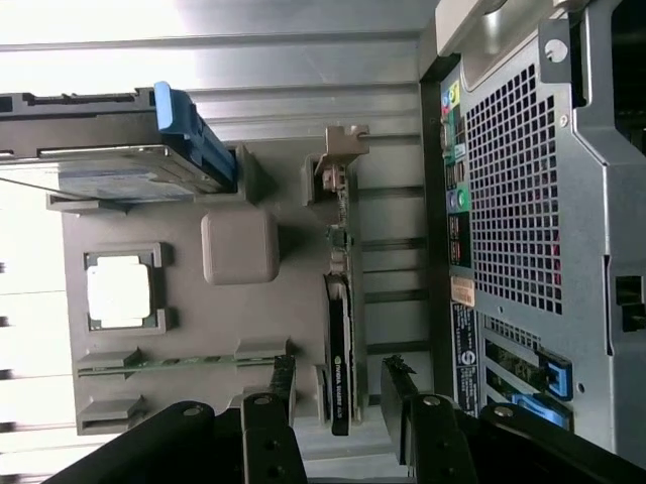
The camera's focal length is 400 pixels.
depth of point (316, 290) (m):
0.30
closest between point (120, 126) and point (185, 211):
point (120, 126)
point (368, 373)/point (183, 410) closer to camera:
point (183, 410)
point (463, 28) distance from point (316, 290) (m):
0.19
